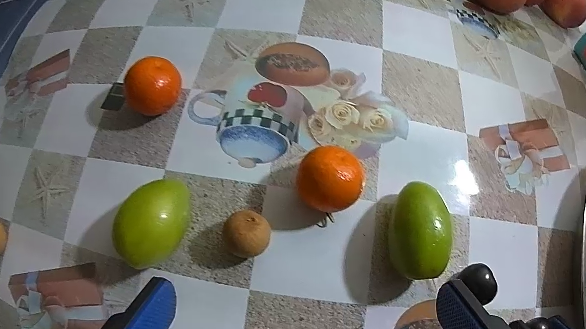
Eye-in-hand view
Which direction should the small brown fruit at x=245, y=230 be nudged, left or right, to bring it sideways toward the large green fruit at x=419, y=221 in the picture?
right
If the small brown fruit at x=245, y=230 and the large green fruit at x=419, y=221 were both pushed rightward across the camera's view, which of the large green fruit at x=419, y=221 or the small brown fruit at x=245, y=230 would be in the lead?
the large green fruit
